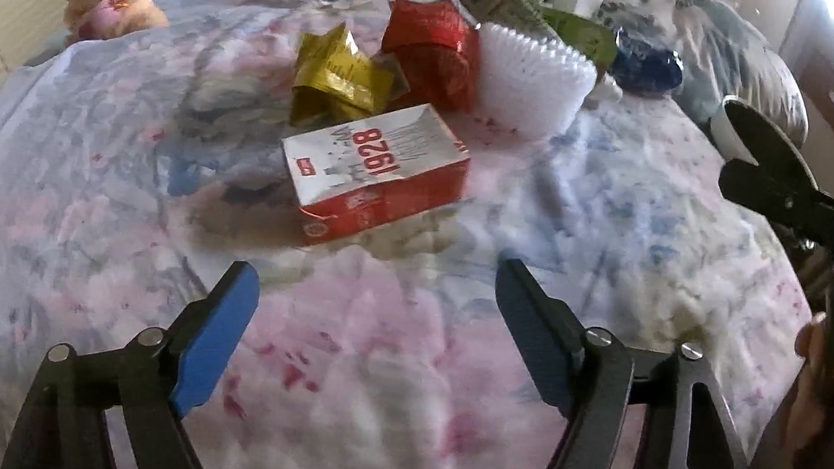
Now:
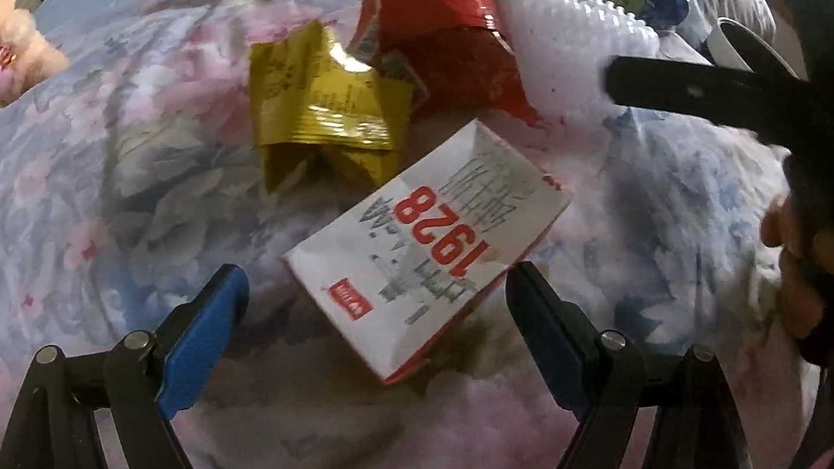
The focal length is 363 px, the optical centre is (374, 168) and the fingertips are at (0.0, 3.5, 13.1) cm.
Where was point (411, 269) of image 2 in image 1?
[347, 165]
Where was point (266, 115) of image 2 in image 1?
[299, 72]
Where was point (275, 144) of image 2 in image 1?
[298, 87]
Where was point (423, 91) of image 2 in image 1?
[405, 84]
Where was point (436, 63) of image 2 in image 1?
[415, 66]
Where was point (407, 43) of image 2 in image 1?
[399, 49]
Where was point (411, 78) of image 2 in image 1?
[398, 73]
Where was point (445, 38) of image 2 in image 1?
[421, 50]
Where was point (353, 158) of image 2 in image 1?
[346, 110]
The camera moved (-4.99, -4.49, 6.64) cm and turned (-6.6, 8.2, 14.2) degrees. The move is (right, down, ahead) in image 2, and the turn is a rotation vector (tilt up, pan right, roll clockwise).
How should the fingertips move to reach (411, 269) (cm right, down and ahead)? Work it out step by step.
Same point in image 1: (347, 165)
Lens distortion: small
With the camera's turn undone = (347, 165) rotated by (6.6, -8.2, -14.2) degrees = (289, 136)
Shift in y = 136 - 269 = -133 px
Pixels from centre = 136 - 168 = -32 px
Depth = (focal length · move down - pixels from centre · move ahead) / shift = (363 · (-4.49) - (-32) · 6.64) / (-133) = (-1629.87 - (-212.48)) / (-133) = -1417.39 / (-133) = 10.7 cm
Right of the camera = (x - centre x) · depth / focal length = (411 - 374) · 10.7 / 363 = 1.1 cm
Down from the camera = (y - centre y) · depth / focal length = (269 - 168) · 10.7 / 363 = 3.0 cm
Offset = (right, down, depth) - fingertips = (1.1, 3.0, 10.7) - (0.0, 3.5, 13.1) = (1.1, -0.5, -2.4) cm
Between the fingers? maybe
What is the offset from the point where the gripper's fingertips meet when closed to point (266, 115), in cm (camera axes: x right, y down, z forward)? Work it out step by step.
Same point in image 1: (299, 72)
Lens distortion: small
With the camera's turn undone = (299, 72) rotated by (6.6, -8.2, -14.2) degrees = (210, 51)
Shift in y = 51 - 115 = -64 px
Pixels from centre = 51 - 168 = -117 px
Depth = (focal length · move down - pixels from centre · move ahead) / shift = (363 · (-4.49) - (-117) · 6.64) / (-64) = (-1629.87 - (-776.88)) / (-64) = -852.99 / (-64) = 13.3 cm
Right of the camera ≈ -4.1 cm
Down from the camera ≈ -2.0 cm
Offset = (right, down, depth) - fingertips = (-4.1, -2.0, 13.3) - (0.0, 3.5, 13.1) = (-4.1, -5.5, 0.2) cm
Between the fingers? no
